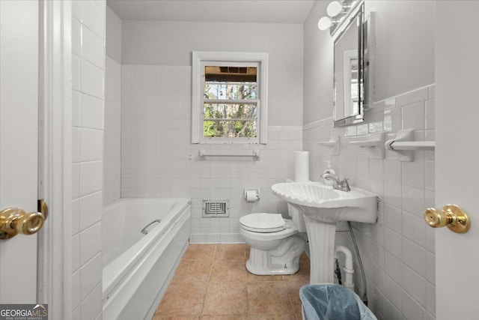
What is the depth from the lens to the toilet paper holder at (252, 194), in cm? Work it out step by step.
Edges: (244, 195), (259, 195)
Actual span across the view ≈ 17.5 cm
Span in pixels = 259 - 244 = 15 px
Focal length ≈ 200 px
Depth = focal length · actual span / span in pixels = 200 · 17.5 / 15 = 233.3 cm
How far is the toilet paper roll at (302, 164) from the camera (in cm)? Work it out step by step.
Edges: (301, 150), (301, 181)
Actual span across the view ≈ 30.3 cm
Span in pixels = 181 - 150 = 31 px
Depth = focal length · actual span / span in pixels = 200 · 30.3 / 31 = 195.5 cm
